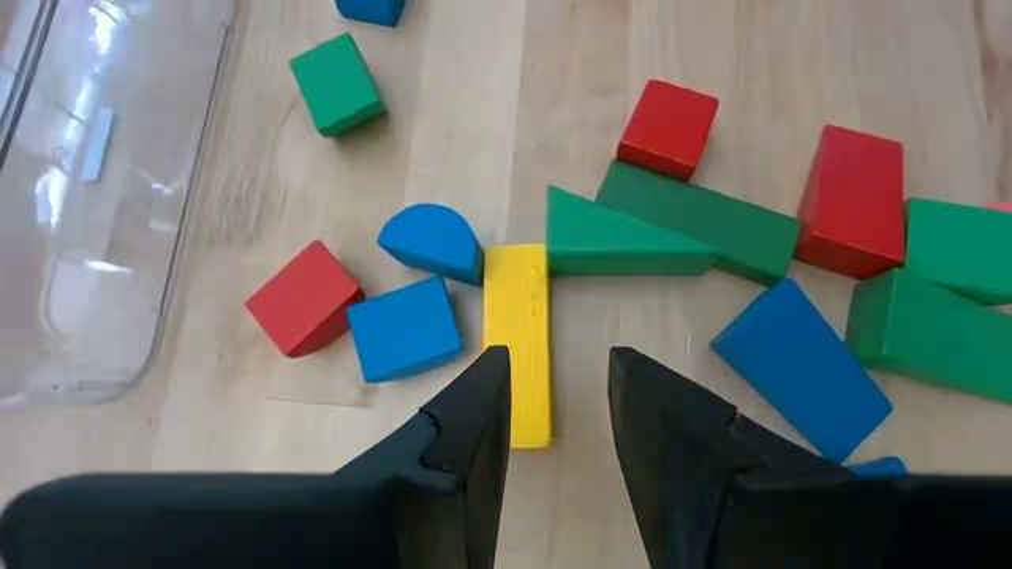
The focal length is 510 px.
(1) Suppose the yellow bar at pixel column 514, row 261 stays put and the cyan block at pixel column 781, row 346 is blown toward it. Would the cyan block at pixel column 781, row 346 drift to the right in the photo?
Solution: No.
(2) In a left-right mirrored copy of the photo, which side of the yellow bar at pixel column 514, row 261 is the long green block at pixel column 750, row 231 on, right or left?
Solution: Left.
(3) Sweeping sideways from the photo's centre, which direction gets you to the edge without ever passing the cyan block at pixel column 781, row 346, left or right?
Solution: Left.
(4) In pixel coordinates with the origin at the top-left and y increasing downward, which has the smaller y value: the long green block at pixel column 750, row 231 or the cyan block at pixel column 781, row 346?
Solution: The long green block.
